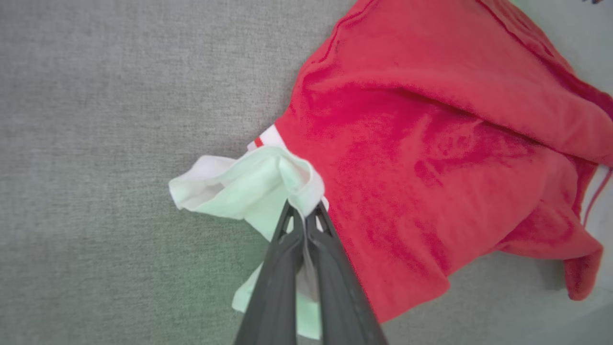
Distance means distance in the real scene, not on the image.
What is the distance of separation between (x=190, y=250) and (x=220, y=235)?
1.6cm

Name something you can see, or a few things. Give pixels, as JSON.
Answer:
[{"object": "bunched white sleeve", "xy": [240, 192]}]

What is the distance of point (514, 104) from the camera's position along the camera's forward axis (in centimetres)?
16.3

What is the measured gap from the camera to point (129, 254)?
0.374 ft

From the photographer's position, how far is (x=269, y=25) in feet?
0.486

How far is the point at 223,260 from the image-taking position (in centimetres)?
12.4

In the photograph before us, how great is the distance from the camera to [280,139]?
127 mm

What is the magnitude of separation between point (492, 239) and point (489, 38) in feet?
0.556

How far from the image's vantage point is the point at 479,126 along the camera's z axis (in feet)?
0.552

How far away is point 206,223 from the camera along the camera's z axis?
12.3 centimetres

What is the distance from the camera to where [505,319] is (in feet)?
0.552

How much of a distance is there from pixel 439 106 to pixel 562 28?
226 mm

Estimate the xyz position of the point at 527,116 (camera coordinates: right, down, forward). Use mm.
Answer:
(161, -35, 166)

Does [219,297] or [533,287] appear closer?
[219,297]

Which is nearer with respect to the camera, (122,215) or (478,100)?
(122,215)

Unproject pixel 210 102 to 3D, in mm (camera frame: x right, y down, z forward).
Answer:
(-53, -34, 130)

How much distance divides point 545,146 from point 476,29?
0.111 m
